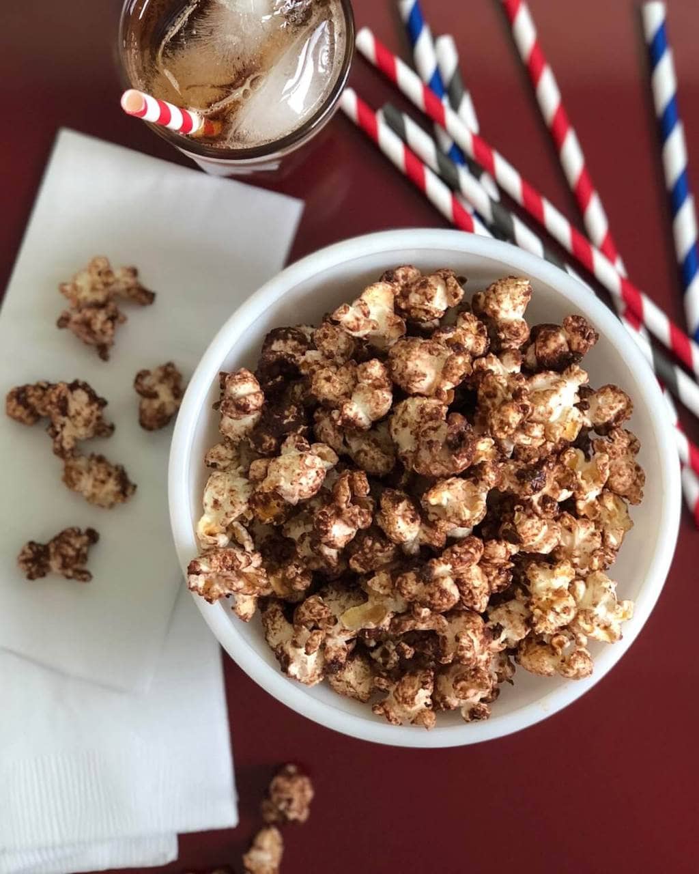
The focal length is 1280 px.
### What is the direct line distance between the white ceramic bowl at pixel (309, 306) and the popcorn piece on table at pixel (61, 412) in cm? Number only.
10.5

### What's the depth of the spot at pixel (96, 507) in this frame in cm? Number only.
46.9

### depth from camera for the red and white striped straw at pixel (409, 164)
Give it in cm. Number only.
47.2

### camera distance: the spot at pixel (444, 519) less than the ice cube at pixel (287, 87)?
yes

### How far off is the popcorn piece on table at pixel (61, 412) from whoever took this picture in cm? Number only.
46.1

